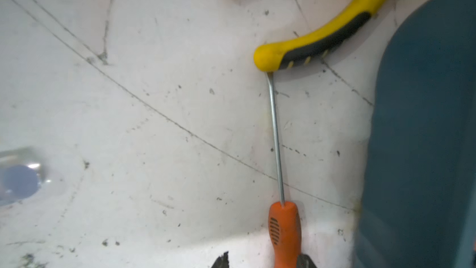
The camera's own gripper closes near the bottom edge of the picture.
Distance from the jaw tips to the orange-handled screwdriver located at (285,241) along the approach axis in mm? Reply in plain English. 17 millimeters from the fingertips.
Before grasping the orange-handled screwdriver located at (285,241), does the gripper need to go left? no
